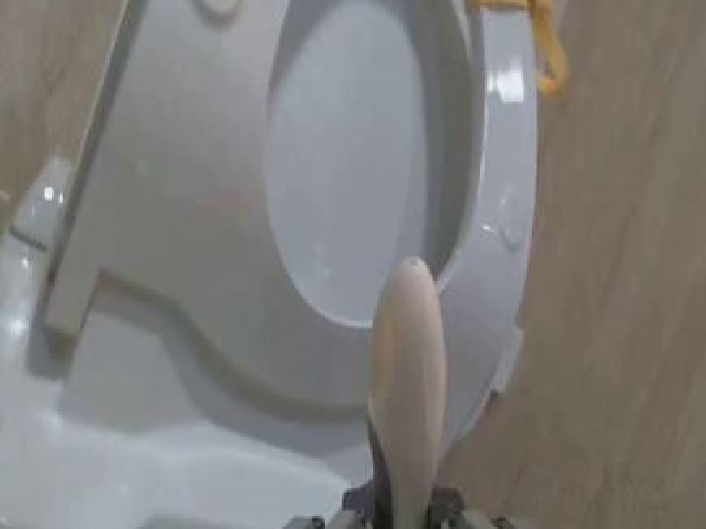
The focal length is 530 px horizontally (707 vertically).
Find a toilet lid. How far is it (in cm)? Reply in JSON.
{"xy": [291, 130], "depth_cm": 46.6}
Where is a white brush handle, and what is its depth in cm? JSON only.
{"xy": [411, 421], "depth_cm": 16.4}
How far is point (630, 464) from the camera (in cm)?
70.6
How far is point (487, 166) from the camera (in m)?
0.486
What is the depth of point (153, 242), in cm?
35.9
